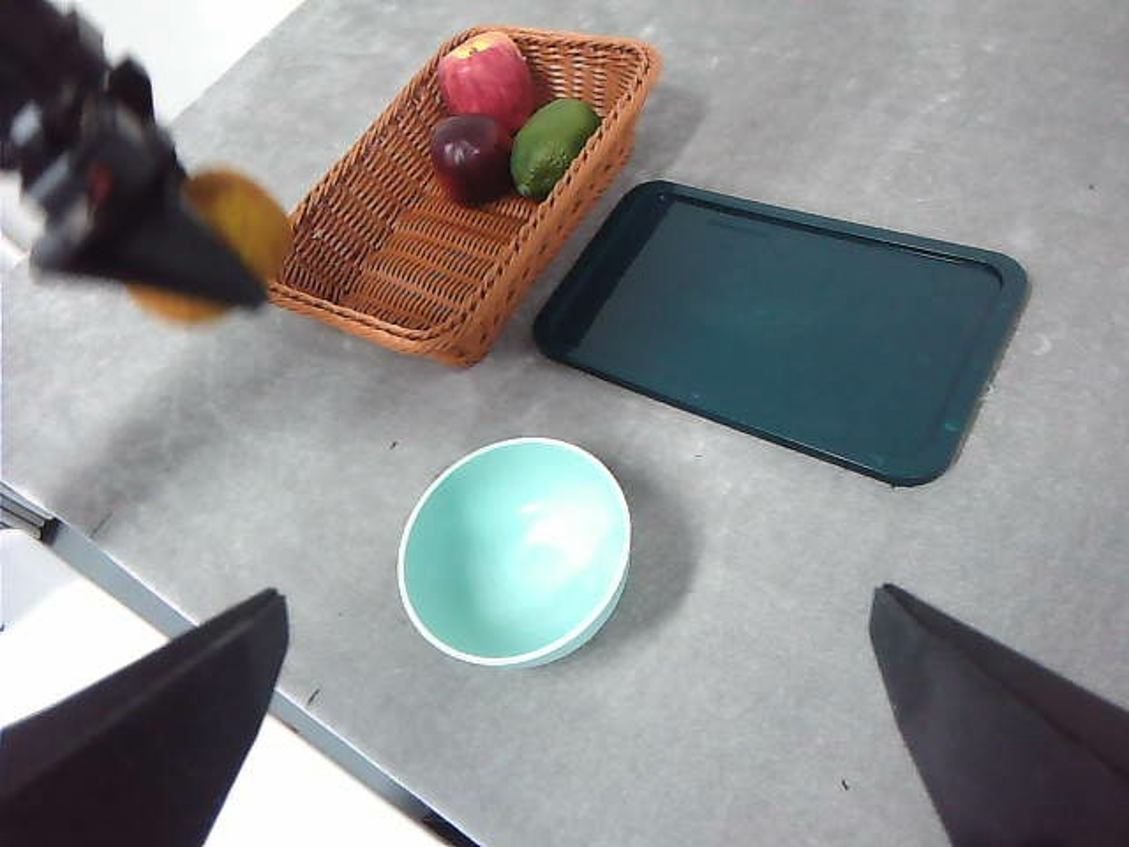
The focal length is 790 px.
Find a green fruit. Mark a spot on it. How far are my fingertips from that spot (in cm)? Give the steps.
Where the fingertips would meet: pixel (585, 612), depth ≈ 12.3 cm
Green fruit: pixel (556, 145), depth ≈ 54.3 cm
Forward = object depth - fingertip depth = 54.3 - 12.3 = 42.0 cm
Right of the fingertips ≈ -1.6 cm
Down from the fingertips ≈ -21.8 cm
Distance = √(forward² + right² + down²) = √(42.0² + (-1.6)² + (-21.8)²) = 47.3 cm
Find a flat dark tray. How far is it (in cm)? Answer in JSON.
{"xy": [785, 325], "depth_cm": 48.3}
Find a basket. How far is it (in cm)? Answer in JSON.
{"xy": [410, 247], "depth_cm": 60.1}
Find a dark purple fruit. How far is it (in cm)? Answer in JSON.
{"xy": [471, 154], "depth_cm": 55.5}
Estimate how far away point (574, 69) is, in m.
0.608
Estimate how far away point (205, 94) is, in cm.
82.3
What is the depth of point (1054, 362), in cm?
43.0
